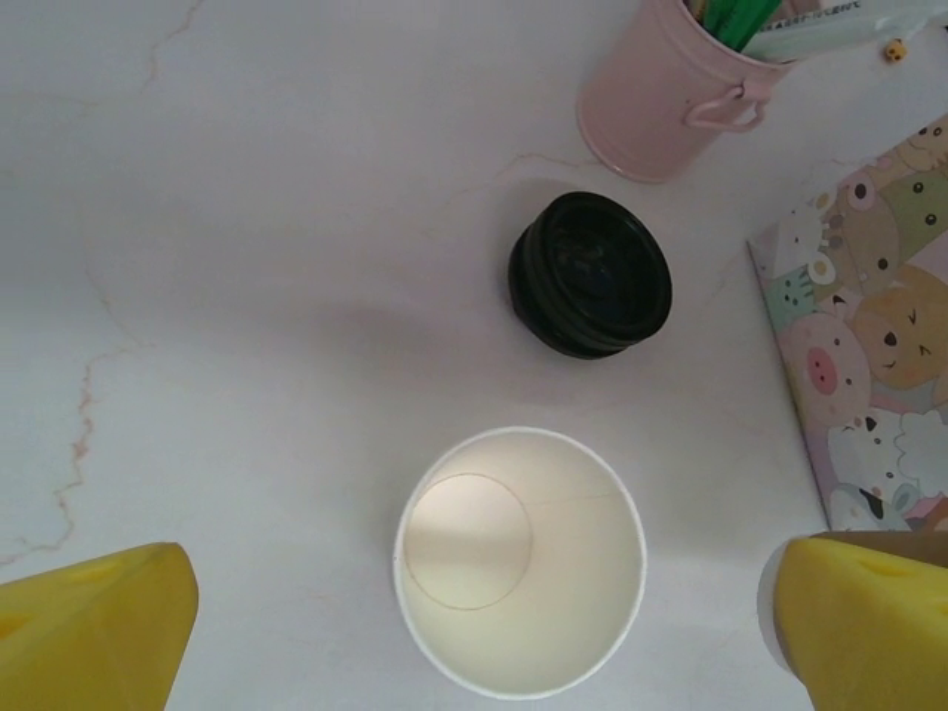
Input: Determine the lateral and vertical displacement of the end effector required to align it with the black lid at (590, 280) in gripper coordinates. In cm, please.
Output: 6.1 cm to the right, 3.2 cm down.
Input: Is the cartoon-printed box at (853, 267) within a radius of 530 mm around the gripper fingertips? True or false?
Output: True.
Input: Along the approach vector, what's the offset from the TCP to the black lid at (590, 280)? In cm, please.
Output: 24.4 cm.
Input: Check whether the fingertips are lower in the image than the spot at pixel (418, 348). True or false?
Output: True.
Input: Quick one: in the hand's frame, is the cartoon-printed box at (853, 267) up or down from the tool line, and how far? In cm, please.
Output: 2.2 cm down.
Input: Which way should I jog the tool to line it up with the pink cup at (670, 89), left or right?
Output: Right.
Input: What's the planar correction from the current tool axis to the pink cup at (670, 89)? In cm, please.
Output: 10.4 cm to the right, 6.6 cm up.
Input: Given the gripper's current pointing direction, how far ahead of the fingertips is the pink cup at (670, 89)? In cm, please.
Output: 28.3 cm.
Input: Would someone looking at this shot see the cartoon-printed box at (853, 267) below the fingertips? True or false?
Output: False.
